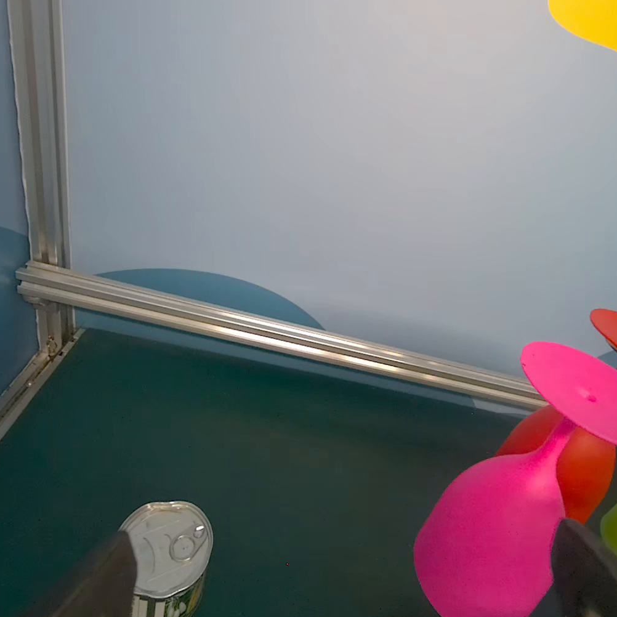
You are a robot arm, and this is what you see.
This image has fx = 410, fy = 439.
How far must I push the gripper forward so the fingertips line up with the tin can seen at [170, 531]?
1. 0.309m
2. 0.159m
2
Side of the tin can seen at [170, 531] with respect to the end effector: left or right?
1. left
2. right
1
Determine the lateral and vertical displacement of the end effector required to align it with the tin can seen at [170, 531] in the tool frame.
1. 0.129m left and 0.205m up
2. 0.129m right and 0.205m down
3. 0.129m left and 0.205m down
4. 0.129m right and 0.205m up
3
